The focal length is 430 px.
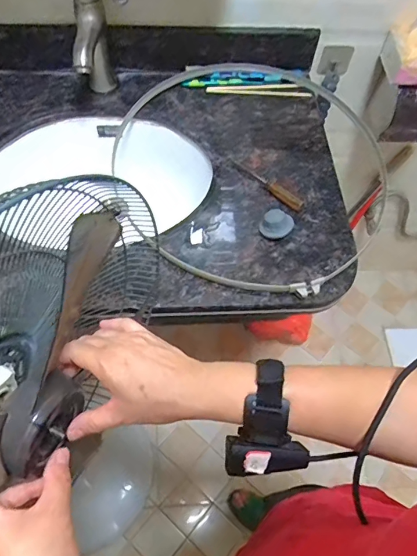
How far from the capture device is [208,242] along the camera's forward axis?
63.7 cm

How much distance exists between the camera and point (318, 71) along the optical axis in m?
0.855

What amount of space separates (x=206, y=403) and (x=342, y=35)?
755 mm

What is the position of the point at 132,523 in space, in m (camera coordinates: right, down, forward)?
(-0.213, 0.683, 1.184)

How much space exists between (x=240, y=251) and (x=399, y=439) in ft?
1.171

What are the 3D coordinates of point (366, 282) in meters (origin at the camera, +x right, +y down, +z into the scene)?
(0.603, 0.019, 1.627)

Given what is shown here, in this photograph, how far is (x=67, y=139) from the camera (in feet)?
2.689

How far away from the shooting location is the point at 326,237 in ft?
2.134

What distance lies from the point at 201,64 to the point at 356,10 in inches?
11.24

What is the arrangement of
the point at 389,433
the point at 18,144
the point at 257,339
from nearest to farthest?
the point at 389,433 < the point at 18,144 < the point at 257,339

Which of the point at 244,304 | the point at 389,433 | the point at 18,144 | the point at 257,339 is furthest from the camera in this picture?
the point at 257,339

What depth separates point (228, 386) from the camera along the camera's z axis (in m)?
0.350

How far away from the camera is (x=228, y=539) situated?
114.5 centimetres

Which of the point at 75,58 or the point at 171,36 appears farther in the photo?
the point at 171,36

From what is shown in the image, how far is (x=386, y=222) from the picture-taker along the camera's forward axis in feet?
4.844

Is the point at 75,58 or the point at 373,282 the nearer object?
the point at 75,58

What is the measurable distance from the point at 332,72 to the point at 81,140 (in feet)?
1.703

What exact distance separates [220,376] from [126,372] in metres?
0.079

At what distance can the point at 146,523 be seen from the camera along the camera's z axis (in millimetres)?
1171

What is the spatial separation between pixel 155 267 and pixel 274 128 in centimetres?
35.5

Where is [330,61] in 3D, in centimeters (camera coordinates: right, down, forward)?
(24.3, -43.1, 84.6)

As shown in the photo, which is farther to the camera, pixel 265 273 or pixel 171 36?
pixel 171 36

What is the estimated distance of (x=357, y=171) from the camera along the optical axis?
1.155 m
